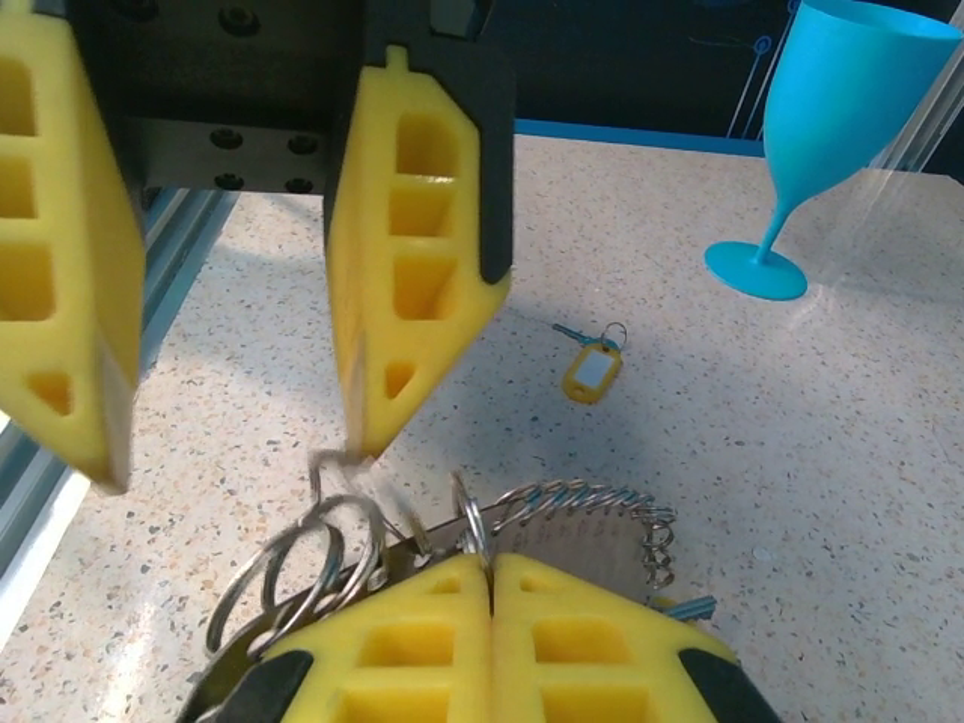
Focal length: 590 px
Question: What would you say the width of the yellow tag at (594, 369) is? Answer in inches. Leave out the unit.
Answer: 1.0

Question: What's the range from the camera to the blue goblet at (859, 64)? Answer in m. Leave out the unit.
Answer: 0.302

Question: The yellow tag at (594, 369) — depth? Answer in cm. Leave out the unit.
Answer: 32.4

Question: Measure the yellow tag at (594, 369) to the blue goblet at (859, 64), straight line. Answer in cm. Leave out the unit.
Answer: 20.8

